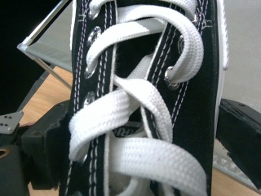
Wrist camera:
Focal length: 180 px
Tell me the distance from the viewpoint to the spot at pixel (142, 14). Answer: 2.8 inches.
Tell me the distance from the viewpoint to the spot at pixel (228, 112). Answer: 3.1 inches.
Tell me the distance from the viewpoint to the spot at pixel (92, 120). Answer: 2.4 inches.
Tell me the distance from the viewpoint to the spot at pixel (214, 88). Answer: 3.1 inches.
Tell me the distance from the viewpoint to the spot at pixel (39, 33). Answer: 12.9 inches.
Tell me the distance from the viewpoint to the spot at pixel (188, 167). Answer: 2.3 inches.
